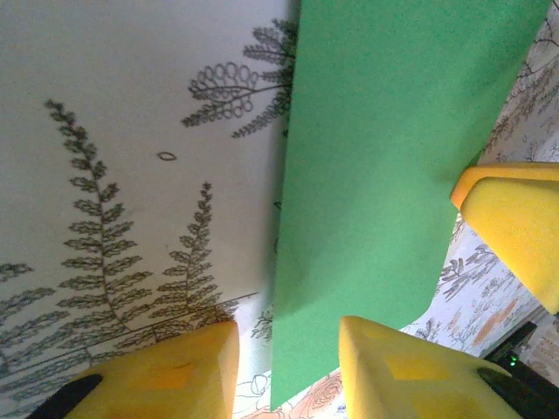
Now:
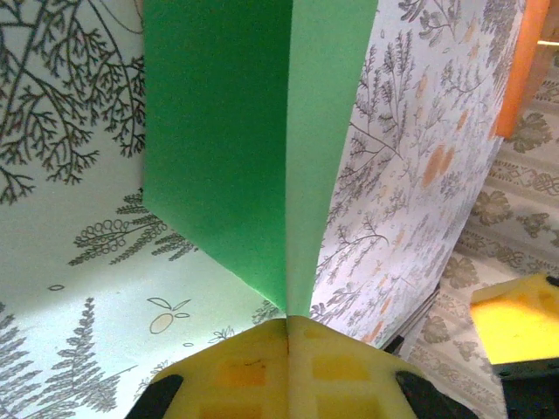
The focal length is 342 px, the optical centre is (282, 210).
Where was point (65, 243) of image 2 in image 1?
[178, 88]
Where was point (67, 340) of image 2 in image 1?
[180, 239]
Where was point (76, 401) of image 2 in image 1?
[191, 322]
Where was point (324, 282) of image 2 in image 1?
[468, 231]
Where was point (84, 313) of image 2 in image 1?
[199, 205]
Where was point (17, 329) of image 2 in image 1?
[122, 207]
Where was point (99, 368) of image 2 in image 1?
[215, 286]
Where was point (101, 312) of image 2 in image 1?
[219, 207]
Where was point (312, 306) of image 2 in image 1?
[450, 261]
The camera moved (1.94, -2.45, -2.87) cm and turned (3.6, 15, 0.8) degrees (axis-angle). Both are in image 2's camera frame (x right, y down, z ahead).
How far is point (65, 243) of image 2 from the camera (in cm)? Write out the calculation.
Same point in image 1: (178, 88)
Lens distortion: small
Without the rotation = (178, 88) rotated by (-3.6, -15, -0.8) degrees = (71, 100)
Shift in y = 100 - 243 = -143 px
Pixels from centre = 100 - 210 = -110 px
Depth = (focal length * move down - pixels from centre * move ahead) / shift = (342 * (-2.45) - (-110) * (-2.87)) / (-143) = (-837.9 - 315.7) / (-143) = -1153.6 / (-143) = 8.1 cm
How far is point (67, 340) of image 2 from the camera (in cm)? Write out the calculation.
Same point in image 1: (180, 239)
Lens distortion: small
Without the rotation = (180, 239) rotated by (-3.6, -15, -0.8) degrees = (71, 268)
Shift in y = 268 - 340 = -72 px
Pixels from centre = 268 - 210 = 58 px
Depth = (focal length * move down - pixels from centre * move ahead) / shift = (342 * (-2.45) - 58 * (-2.87)) / (-72) = (-837.9 - (-166.46)) / (-72) = -671.44 / (-72) = 9.3 cm
